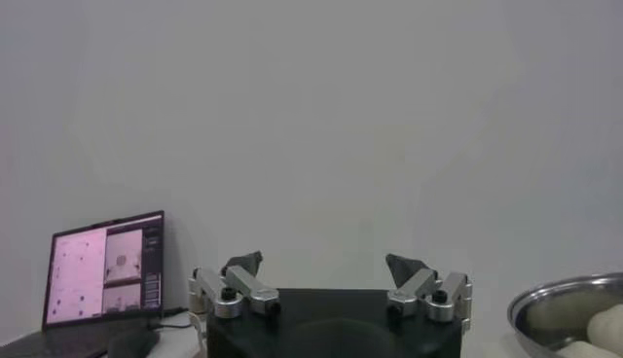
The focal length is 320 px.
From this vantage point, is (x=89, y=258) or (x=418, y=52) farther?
(x=89, y=258)

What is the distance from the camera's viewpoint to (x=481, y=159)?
62.8 centimetres

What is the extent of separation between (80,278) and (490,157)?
1.039 meters

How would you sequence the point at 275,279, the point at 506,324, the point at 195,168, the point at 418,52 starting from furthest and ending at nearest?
the point at 195,168, the point at 275,279, the point at 418,52, the point at 506,324

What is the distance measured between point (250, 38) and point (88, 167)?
605mm

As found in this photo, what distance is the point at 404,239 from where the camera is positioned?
0.665m

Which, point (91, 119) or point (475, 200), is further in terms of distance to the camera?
point (91, 119)

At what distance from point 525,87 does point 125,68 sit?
0.991 m

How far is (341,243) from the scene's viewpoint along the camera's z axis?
0.704 m

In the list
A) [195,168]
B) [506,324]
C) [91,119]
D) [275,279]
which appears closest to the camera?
[506,324]

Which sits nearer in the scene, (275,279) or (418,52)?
(418,52)

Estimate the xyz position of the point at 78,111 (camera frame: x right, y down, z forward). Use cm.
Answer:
(-69.3, -20.3, 93.6)

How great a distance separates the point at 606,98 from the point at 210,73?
843 millimetres

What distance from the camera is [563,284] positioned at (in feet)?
1.417

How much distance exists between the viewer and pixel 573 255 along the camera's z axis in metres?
0.578

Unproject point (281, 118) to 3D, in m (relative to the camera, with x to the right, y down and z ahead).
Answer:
(-0.074, -0.147, 0.759)

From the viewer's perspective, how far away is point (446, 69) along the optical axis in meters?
0.654

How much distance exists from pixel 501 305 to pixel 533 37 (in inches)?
20.40

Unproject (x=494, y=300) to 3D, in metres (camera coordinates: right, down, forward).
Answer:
(0.350, 0.230, 0.611)

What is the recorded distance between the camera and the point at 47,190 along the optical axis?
3.147 ft

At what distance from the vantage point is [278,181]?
755 mm

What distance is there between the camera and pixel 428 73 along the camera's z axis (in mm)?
663

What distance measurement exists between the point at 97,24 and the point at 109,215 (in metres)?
0.554
